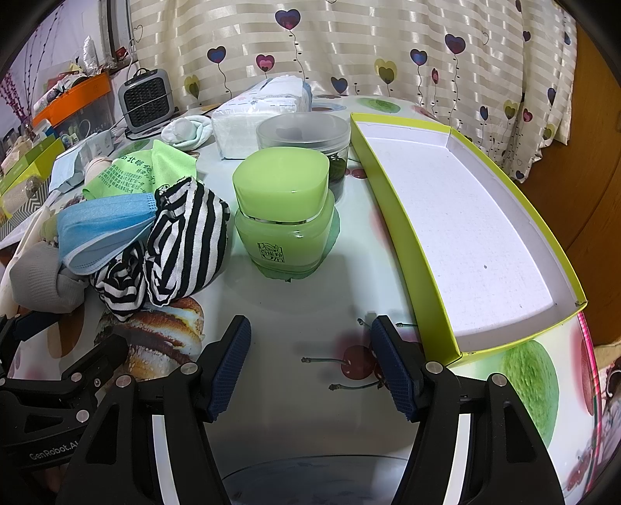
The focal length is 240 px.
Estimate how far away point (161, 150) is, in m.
0.178
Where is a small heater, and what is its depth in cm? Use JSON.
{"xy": [145, 97], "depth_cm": 32.2}
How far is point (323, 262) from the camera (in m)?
0.151
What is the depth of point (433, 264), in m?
0.146
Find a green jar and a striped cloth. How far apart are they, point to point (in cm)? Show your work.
Green jar: pixel (283, 218), depth ≈ 11.0 cm
Striped cloth: pixel (186, 244), depth ≈ 12.2 cm
Offset in the image plane ≈ 5.8 cm
Depth offset = 12.2 - 11.0 = 1.2 cm
Distance = √(offset in the image plane² + depth offset²) = √(5.8² + 1.2²) = 5.9 cm
